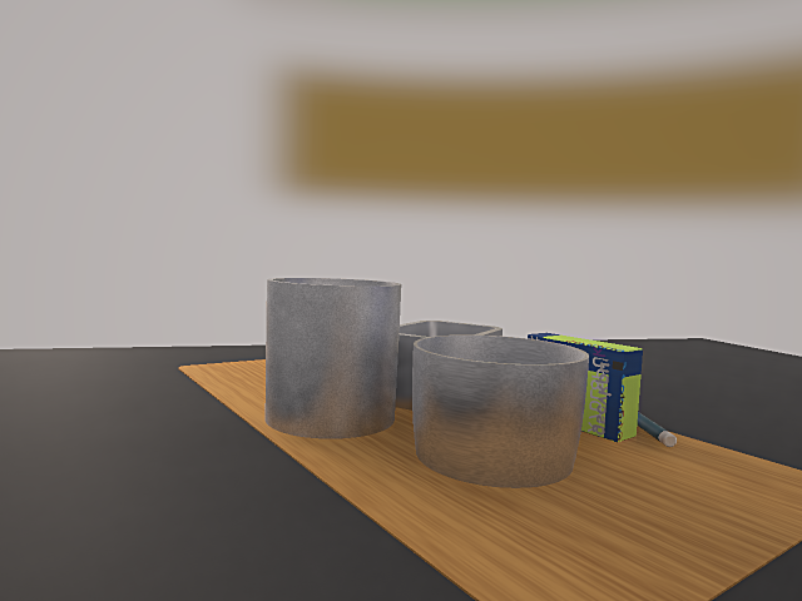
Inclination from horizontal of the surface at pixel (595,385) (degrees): 90
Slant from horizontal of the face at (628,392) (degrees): 90
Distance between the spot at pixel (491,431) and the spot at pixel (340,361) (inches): 4.6
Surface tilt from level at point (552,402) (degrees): 89
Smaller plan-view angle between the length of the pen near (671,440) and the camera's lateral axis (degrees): 90
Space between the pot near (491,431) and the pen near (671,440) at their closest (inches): 3.0
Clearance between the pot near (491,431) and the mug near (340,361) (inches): 1.1
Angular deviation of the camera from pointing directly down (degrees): 85
